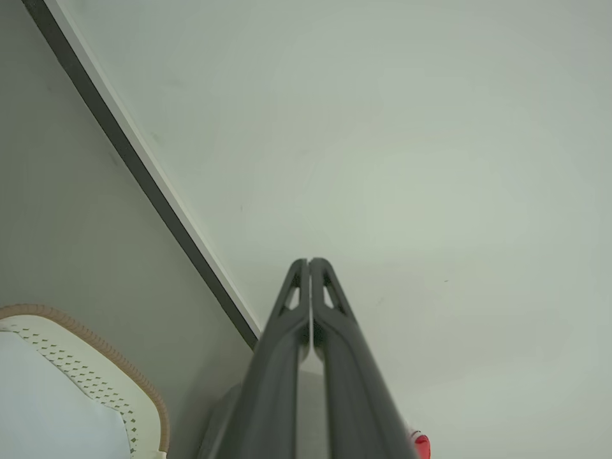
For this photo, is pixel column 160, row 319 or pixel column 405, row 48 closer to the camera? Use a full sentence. In the comparison between pixel column 160, row 319 and pixel column 405, row 48, the closer to the camera is pixel column 405, row 48.
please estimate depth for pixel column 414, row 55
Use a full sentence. Along the camera's viewing axis, pixel column 414, row 55 is 519 mm out.
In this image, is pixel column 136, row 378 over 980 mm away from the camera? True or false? False.
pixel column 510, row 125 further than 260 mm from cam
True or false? True.
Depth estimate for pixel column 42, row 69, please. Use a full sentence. The distance between the lens and pixel column 42, row 69 is 539 mm.
